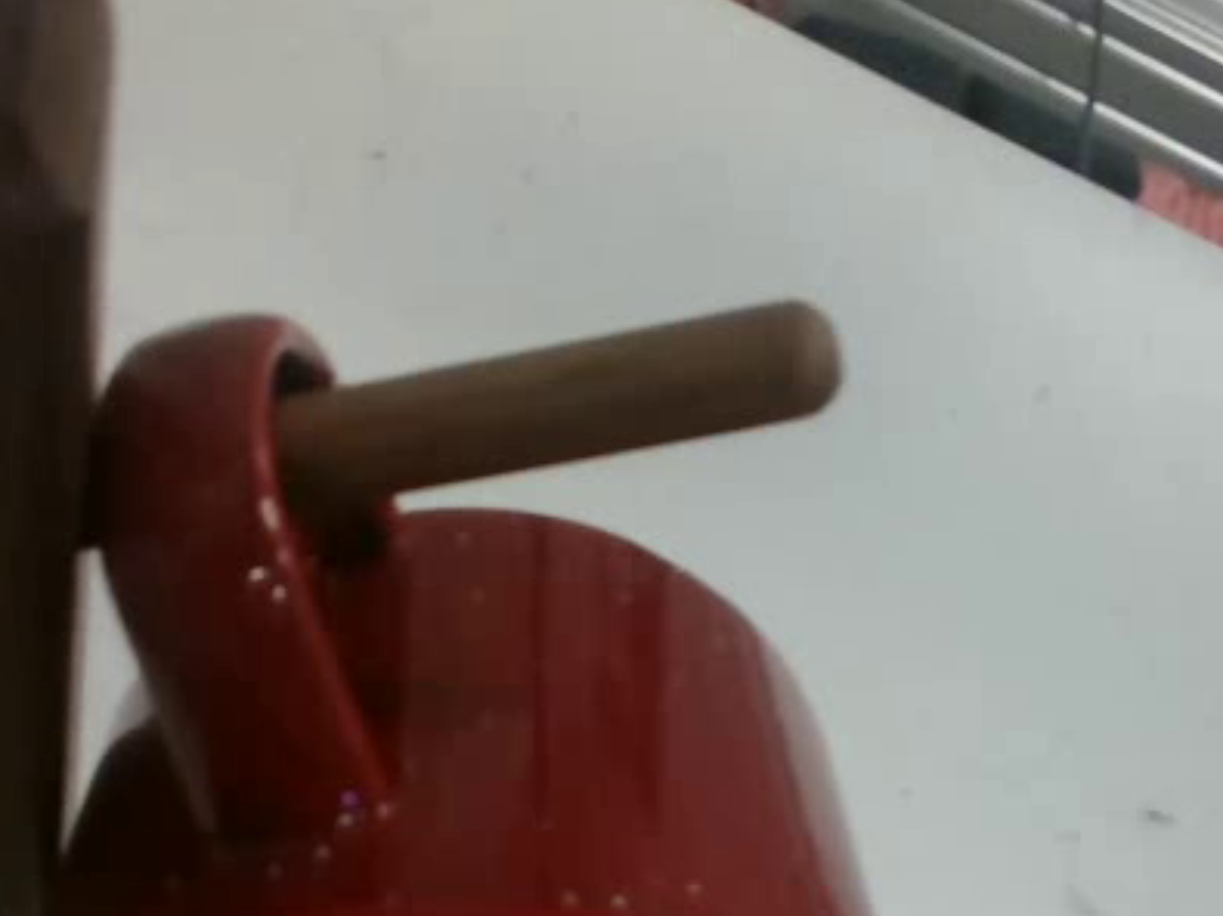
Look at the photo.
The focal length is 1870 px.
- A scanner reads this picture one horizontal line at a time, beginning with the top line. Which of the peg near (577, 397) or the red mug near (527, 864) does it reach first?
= the peg
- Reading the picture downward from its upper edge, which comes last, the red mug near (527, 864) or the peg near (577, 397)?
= the red mug
